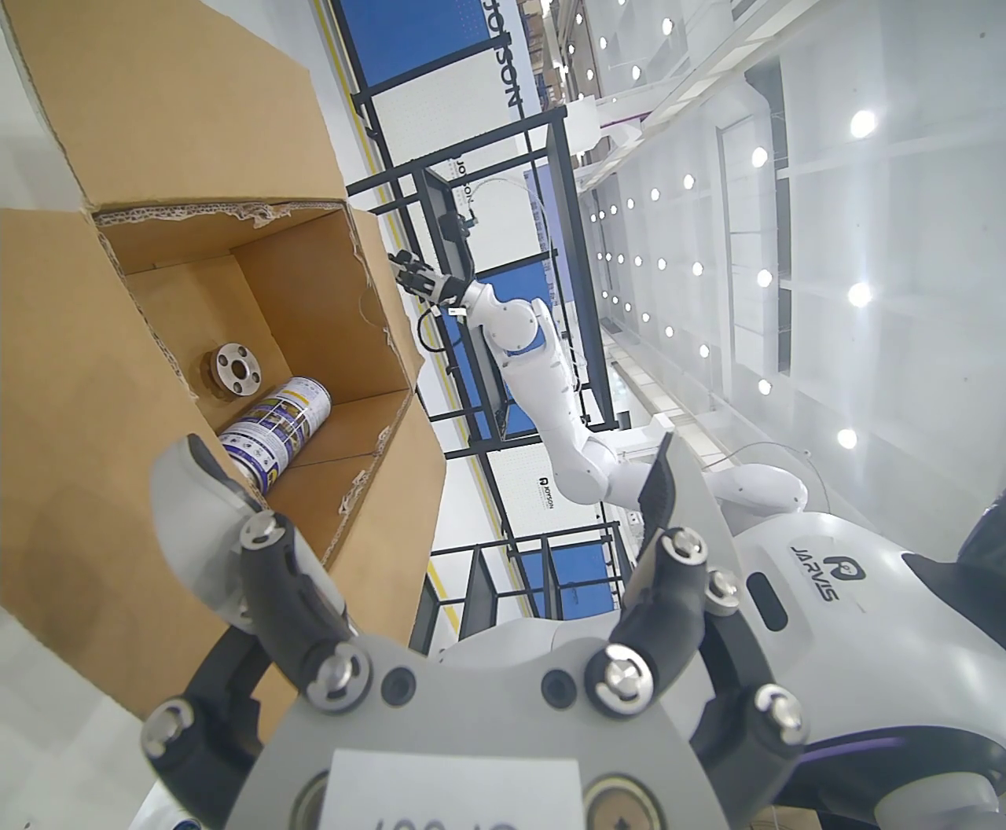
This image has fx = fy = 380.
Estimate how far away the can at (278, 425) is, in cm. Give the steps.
Physical size ≈ 6.3 cm
Opposite edges: (259, 402), (299, 450)
Size in the image = sqrt((299 - 259)^2 + (450 - 402)^2) = 62 px
Distance = focal length * physical size / size in the image = 380 * 6.3 / 62 = 38.6 cm
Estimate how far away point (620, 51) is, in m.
4.46
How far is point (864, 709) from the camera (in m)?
0.27
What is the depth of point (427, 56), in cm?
242.9
